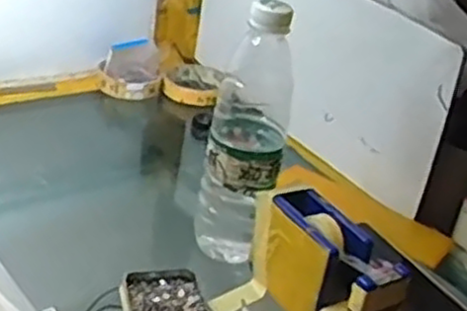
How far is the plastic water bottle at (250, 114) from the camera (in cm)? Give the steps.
Opposite edges: (273, 0), (220, 261)
Actual size ≈ 22.3 cm
Size in pixels = √((273 - 220)² + (261 - 0)²) = 266 px
Focal length ≈ 740 px
Distance = focal length × actual size / size in pixels = 740 × 22.3 / 266 = 62.0 cm
